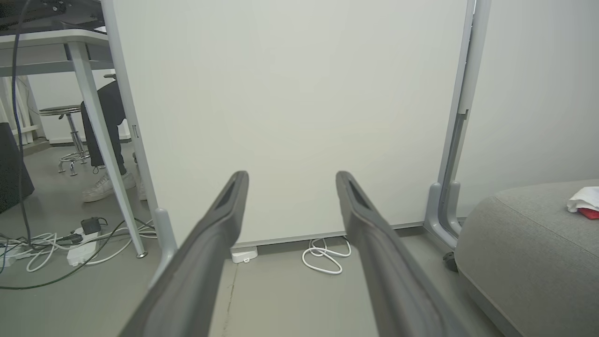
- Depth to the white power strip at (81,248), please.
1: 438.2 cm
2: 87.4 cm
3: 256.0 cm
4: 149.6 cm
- 2
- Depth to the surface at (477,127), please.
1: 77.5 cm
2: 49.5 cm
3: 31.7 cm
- 1
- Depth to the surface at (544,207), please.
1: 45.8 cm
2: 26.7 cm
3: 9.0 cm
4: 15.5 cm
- 1
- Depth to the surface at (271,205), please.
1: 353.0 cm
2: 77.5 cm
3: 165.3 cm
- 2
